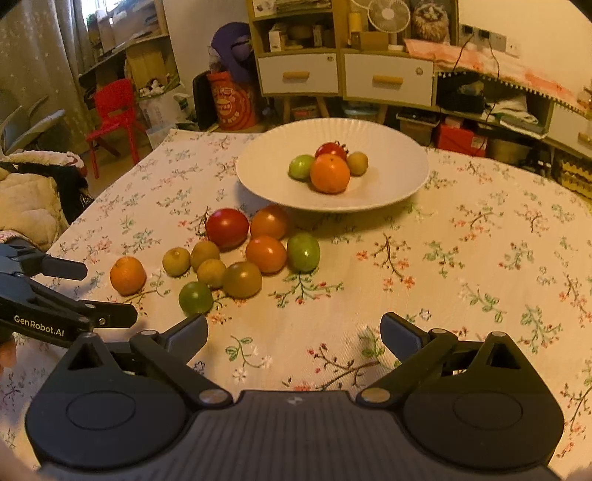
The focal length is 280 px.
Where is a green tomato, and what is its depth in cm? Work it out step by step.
Pixel: (303, 249)
Edge pixels: (301, 233), (306, 272)
Apparent size = √((306 − 301)² + (272 − 233)²) = 39 px
True size ≈ 3.2 cm
Depth = focal length × true size / apparent size = 280 × 3.2 / 39 = 23.0 cm
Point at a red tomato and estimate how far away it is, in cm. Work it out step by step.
Pixel: (226, 226)
Edge pixels: (213, 242), (242, 213)
Apparent size = √((242 − 213)² + (242 − 213)²) = 41 px
True size ≈ 3.7 cm
Depth = focal length × true size / apparent size = 280 × 3.7 / 41 = 25.3 cm
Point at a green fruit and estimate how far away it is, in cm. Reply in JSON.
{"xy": [196, 299], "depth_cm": 19.8}
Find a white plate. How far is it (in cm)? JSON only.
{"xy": [397, 171], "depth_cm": 27.6}
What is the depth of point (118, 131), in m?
1.501
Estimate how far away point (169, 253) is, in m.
0.231
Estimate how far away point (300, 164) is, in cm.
29.0
